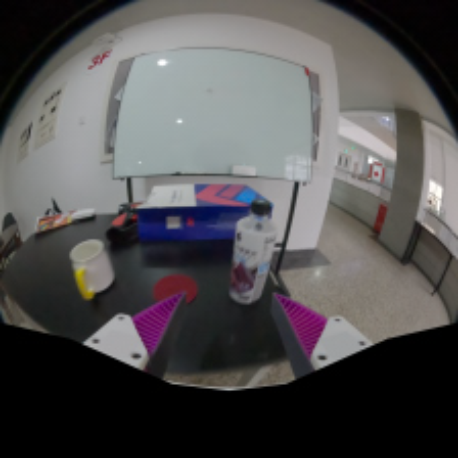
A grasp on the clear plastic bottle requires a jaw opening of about 59 mm.
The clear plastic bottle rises 188 mm from the work surface.
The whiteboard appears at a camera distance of 800 mm.
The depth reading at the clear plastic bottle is 264 mm.
